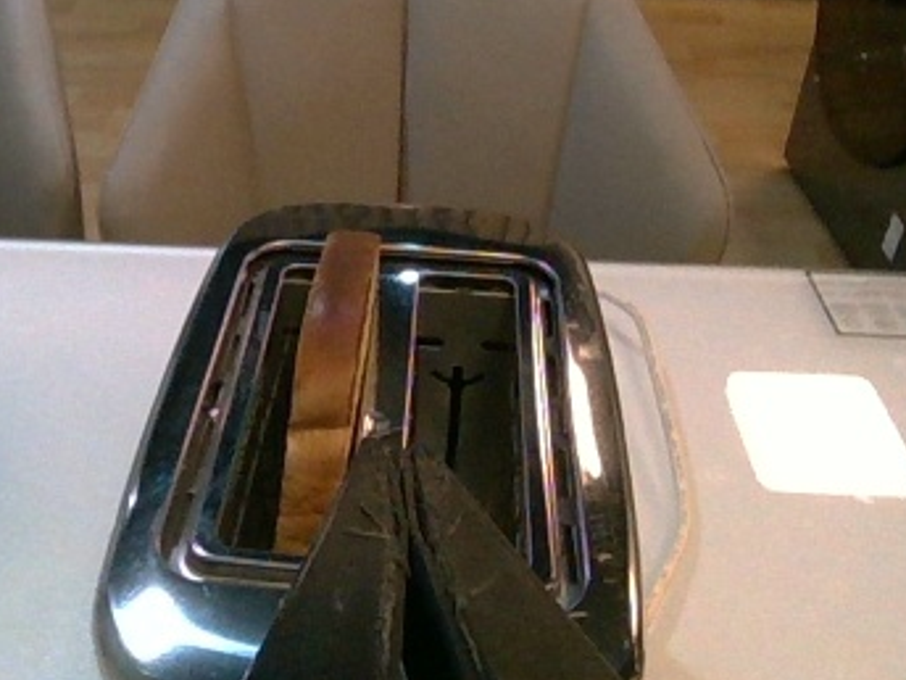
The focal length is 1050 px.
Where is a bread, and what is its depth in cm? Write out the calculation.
Position in the image: (327, 362)
Opposite edges: (293, 384), (361, 396)
Span in pixels = √((361 - 293)² + (396 - 384)²) = 69 px
True span ≈ 2.1 cm
Depth = focal length · true span / span in pixels = 1050 · 2.1 / 69 = 32.0 cm
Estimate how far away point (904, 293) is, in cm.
72.3
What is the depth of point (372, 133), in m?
0.913
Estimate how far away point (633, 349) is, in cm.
67.4
